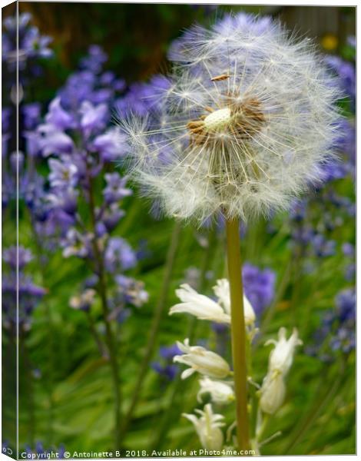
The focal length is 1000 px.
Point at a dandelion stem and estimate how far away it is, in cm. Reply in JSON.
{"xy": [237, 329], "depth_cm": 23.3}
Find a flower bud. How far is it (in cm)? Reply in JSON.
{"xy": [201, 361], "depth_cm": 24.1}
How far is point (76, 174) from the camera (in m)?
0.313
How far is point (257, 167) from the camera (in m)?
0.243
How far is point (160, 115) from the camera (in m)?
0.281
